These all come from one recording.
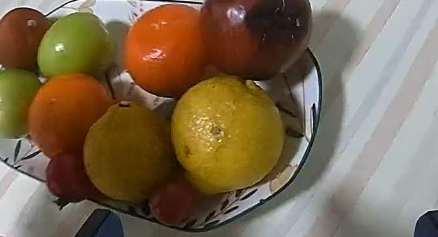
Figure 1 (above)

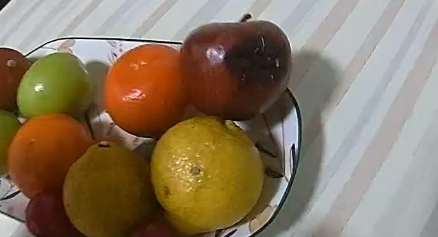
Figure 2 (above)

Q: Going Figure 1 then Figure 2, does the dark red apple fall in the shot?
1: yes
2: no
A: 1: yes
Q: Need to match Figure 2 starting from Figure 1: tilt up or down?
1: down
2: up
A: 2: up
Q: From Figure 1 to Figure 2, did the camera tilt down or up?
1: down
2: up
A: 2: up
